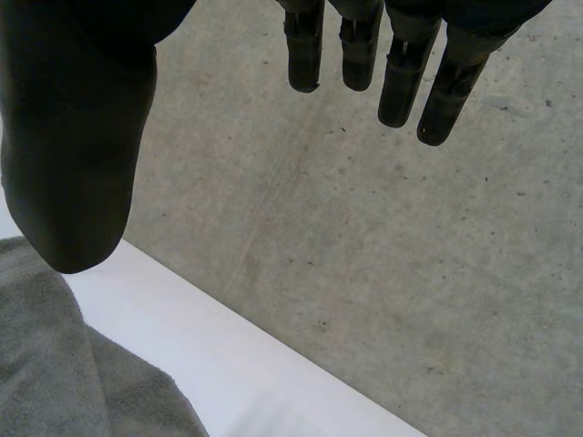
> depth from camera for point (372, 370)
Reply in plain English.
Close to 66.1 cm.
> Tell me the distance between the camera and point (377, 395). Reply in plain English.
Looks like 65.7 cm.
> From the camera, how far is point (229, 185)? Reply in plain English.
Around 75.7 cm.
> What's the depth to point (202, 208)? Reply in plain English.
Close to 77.6 cm.
> Point (201, 86) — depth? Reply in plain English.
About 78.1 cm from the camera.
> How far would I have to move to get from point (229, 185) to point (202, 208) in a straight line? Reply in plain English.
Straight line: 7.9 cm.
> Give me the depth of point (490, 245). Reply in plain English.
It's roughly 60.3 cm from the lens.
